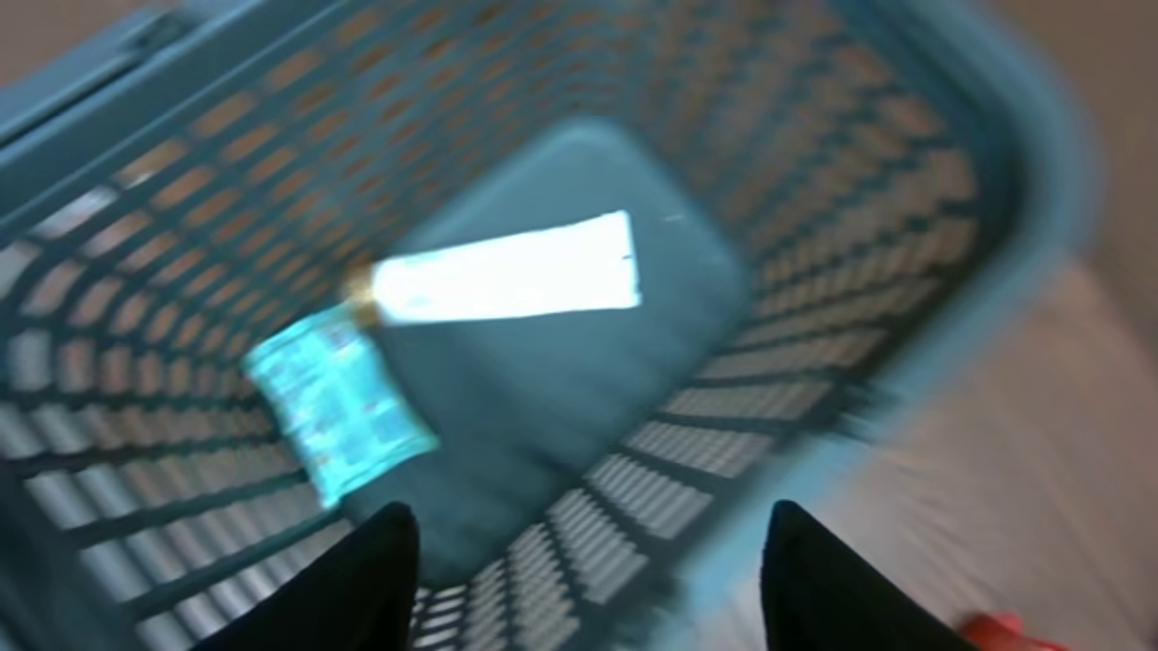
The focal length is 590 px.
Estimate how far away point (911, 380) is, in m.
0.201
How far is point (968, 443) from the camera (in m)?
0.504
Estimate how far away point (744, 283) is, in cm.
46.9
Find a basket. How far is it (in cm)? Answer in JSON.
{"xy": [829, 145], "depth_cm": 32.4}
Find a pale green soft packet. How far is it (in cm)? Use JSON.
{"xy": [351, 425], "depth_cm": 42.1}
